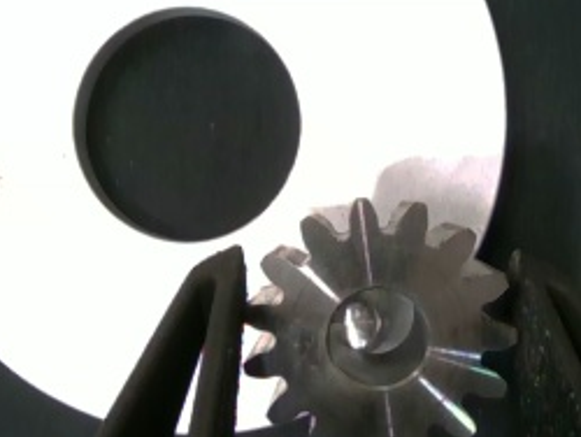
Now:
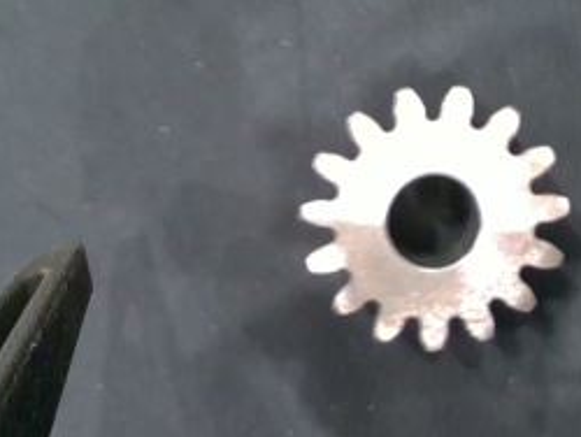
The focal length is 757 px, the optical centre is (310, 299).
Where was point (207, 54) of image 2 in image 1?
out of view
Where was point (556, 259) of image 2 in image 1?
out of view
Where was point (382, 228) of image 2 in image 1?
out of view
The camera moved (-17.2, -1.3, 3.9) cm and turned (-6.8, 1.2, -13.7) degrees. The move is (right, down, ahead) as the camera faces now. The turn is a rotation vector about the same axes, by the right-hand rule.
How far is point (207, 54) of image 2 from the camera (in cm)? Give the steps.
In image 1: out of view, so can't triangulate
Depth ≈ 14.0 cm
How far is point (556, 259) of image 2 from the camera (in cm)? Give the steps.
In image 1: out of view, so can't triangulate
Depth ≈ 11.9 cm
